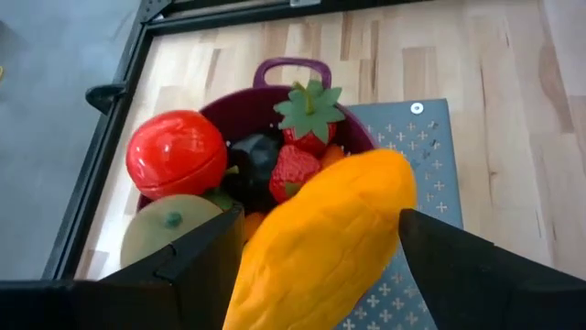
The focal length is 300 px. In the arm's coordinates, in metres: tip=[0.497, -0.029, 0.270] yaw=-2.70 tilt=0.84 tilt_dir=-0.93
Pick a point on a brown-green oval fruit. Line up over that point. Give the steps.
Brown-green oval fruit: at (169, 228)
Going straight down, the gripper lands at: (325, 223)
Offset right in the picture ≈ -0.070 m
Offset up in the picture ≈ 0.003 m
Picture right, in the arm's axes = (cos(yaw), sin(yaw)) = (cos(-2.70), sin(-2.70)) = (-0.904, -0.427)
Picture up, in the arm's axes = (-sin(yaw), cos(yaw)) = (0.427, -0.904)
Move = offset right × picture right + offset up × picture up = -0.070 × (-0.904, -0.427) + 0.003 × (0.427, -0.904) = (0.065, 0.027) m
Target = tip + move = (0.497, -0.029) + (0.065, 0.027) = (0.562, -0.002) m
Length of the move = √(0.065² + 0.027²) = 0.070 m
Lined up already (within 0.02 m)? 0.070 ≥ 0.02, so no
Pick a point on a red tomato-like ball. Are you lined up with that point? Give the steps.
Red tomato-like ball: at (176, 153)
Going straight down, the gripper lands at: (325, 223)
Offset right in the picture ≈ -0.080 m
Offset up in the picture ≈ 0.048 m
Picture right, in the arm's axes = (cos(yaw), sin(yaw)) = (cos(-2.70), sin(-2.70)) = (-0.904, -0.427)
Picture up, in the arm's axes = (-sin(yaw), cos(yaw)) = (0.427, -0.904)
Move = offset right × picture right + offset up × picture up = -0.080 × (-0.904, -0.427) + 0.048 × (0.427, -0.904) = (0.093, -0.009) m
Target = tip + move = (0.497, -0.029) + (0.093, -0.009) = (0.590, -0.038) m
Length of the move = √(0.093² + (-0.009)²) = 0.093 m
Lined up (within 0.02 m)? 0.093 ≥ 0.02, so no
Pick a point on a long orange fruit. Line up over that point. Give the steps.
Long orange fruit: at (320, 243)
Going straight down, the gripper lands at: (325, 223)
Offset right in the picture ≈ -0.003 m
Offset up in the picture ≈ -0.006 m
Picture right, in the arm's axes = (cos(yaw), sin(yaw)) = (cos(-2.70), sin(-2.70)) = (-0.904, -0.427)
Picture up, in the arm's axes = (-sin(yaw), cos(yaw)) = (0.427, -0.904)
Move = offset right × picture right + offset up × picture up = -0.003 × (-0.904, -0.427) + (-0.006) × (0.427, -0.904) = (0.000, 0.007) m
Target = tip + move = (0.497, -0.029) + (0.000, 0.007) = (0.497, -0.022) m
Length of the move = √(0.000² + 0.007²) = 0.007 m
Lined up already (within 0.02 m)? 0.007 < 0.02, so yes
